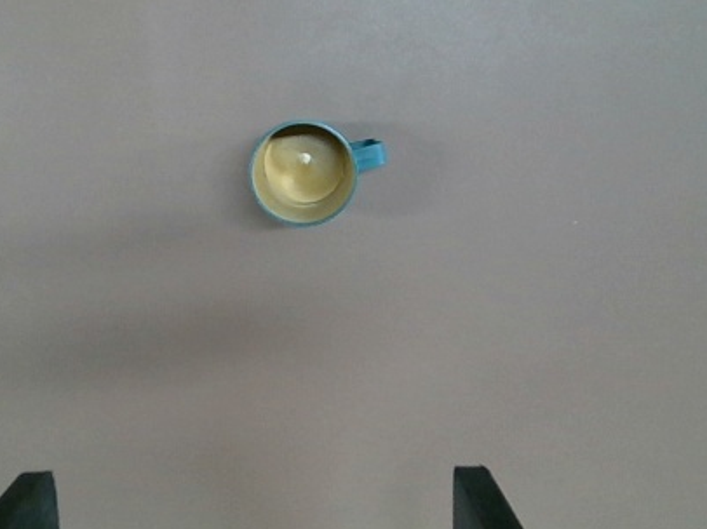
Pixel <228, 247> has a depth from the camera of 613 millimetres.
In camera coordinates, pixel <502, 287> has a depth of 631 millimetres.
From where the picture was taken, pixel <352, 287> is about 626 millimetres away.
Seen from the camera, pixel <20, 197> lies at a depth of 593 millimetres.
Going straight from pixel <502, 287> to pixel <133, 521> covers 432 millimetres.
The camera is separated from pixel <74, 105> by 577 millimetres.
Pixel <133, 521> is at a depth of 674 millimetres.
